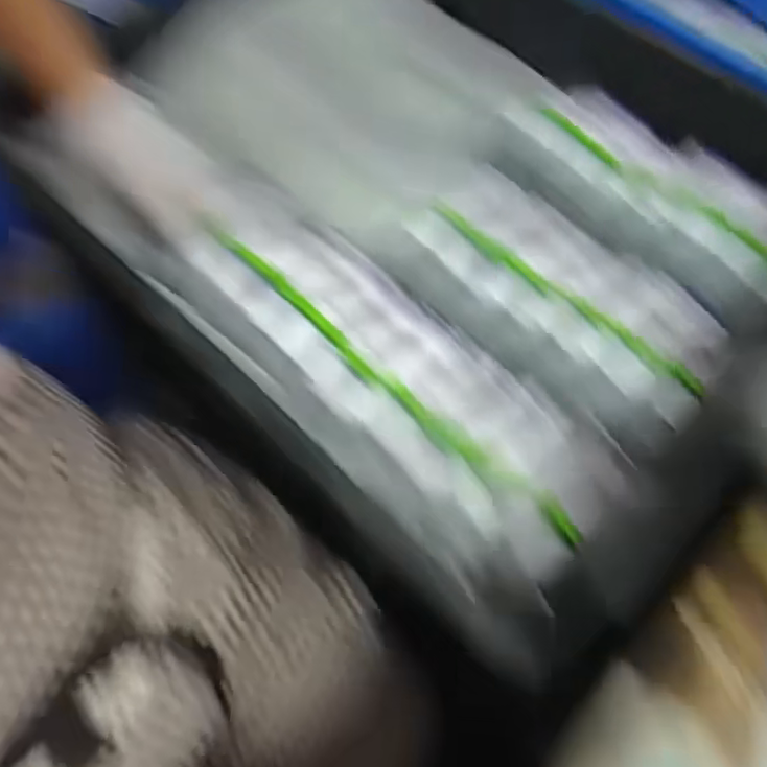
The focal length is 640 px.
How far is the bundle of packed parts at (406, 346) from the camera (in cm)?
46.6
